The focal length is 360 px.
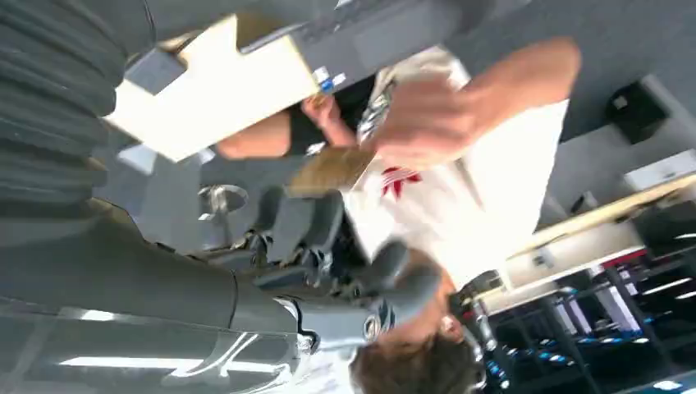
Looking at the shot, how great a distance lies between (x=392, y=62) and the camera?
588 mm

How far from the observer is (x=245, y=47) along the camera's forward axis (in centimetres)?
21.4

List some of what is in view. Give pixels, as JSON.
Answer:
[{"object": "tan card", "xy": [332, 168]}]
